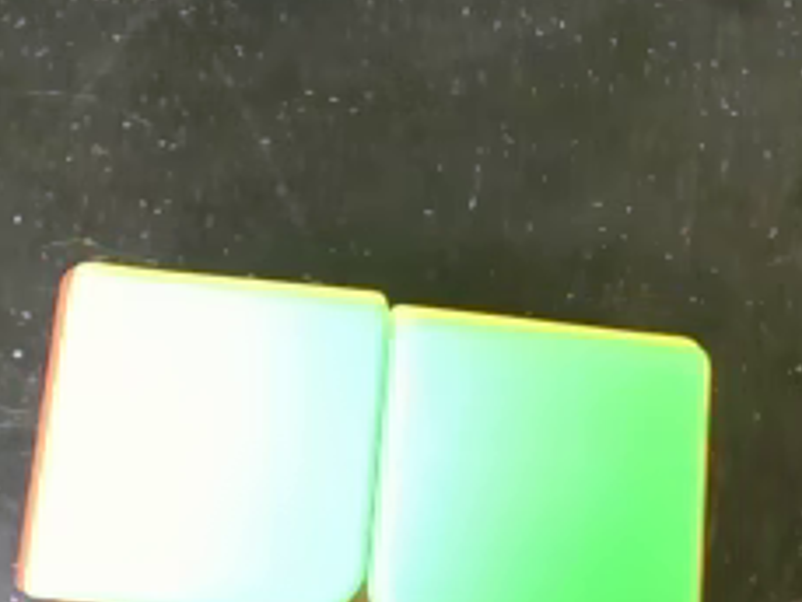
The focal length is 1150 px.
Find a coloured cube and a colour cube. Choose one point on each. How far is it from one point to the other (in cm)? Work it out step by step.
Coloured cube: pixel (537, 544), depth: about 8.9 cm
Colour cube: pixel (320, 453), depth: about 8.9 cm
Difference in the image plane: about 1.8 cm
Depth difference = 8.9 - 8.9 = 0.0 cm
Total distance = sqrt(difference in the image plane^2 + depth difference^2) = sqrt(1.8^2 + 0.0^2) = 1.8 cm
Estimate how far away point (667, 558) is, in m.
0.090
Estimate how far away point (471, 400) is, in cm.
9.1
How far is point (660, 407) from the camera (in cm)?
9.2
